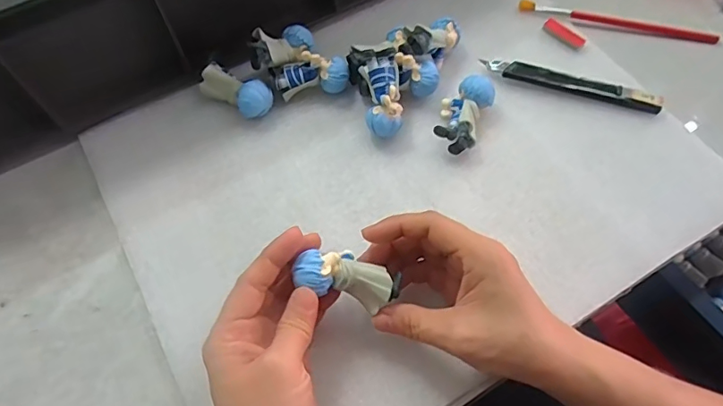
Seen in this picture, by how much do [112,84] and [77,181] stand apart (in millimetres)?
78

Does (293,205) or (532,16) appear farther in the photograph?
(532,16)

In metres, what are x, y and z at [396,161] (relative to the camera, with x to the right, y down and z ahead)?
(0.027, -0.032, 0.383)

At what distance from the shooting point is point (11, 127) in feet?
1.236

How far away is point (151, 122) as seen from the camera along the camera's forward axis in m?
0.403

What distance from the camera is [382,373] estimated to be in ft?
1.012

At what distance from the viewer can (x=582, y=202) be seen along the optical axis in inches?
14.27

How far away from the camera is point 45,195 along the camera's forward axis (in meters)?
0.378

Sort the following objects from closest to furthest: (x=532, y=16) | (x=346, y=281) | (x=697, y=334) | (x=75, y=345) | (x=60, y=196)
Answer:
(x=346, y=281) → (x=75, y=345) → (x=60, y=196) → (x=532, y=16) → (x=697, y=334)

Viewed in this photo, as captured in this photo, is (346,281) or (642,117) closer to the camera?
(346,281)

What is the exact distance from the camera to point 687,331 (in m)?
0.508

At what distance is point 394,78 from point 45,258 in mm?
281

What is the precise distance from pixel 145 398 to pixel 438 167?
9.84 inches

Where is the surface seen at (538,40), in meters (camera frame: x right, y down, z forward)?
(0.151, -0.139, 0.433)

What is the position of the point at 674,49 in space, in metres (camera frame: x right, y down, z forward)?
(0.260, -0.127, 0.420)

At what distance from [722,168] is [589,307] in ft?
0.519

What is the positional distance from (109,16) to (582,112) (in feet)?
1.154

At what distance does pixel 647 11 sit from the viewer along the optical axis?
48.1 centimetres

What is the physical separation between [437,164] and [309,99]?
0.118 metres

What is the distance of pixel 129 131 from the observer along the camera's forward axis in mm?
399

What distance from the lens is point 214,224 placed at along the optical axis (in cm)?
36.1

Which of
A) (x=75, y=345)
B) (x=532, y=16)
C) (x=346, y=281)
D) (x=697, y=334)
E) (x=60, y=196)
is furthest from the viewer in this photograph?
(x=697, y=334)
